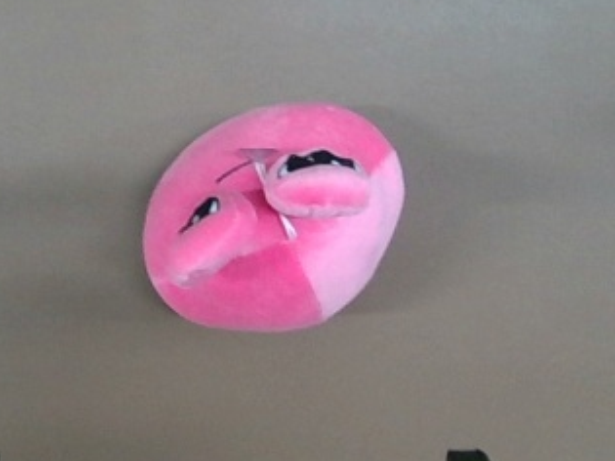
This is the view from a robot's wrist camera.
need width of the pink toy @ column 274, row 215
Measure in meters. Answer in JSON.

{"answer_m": 0.173}

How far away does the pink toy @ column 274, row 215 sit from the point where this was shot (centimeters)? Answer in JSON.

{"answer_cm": 44.0}

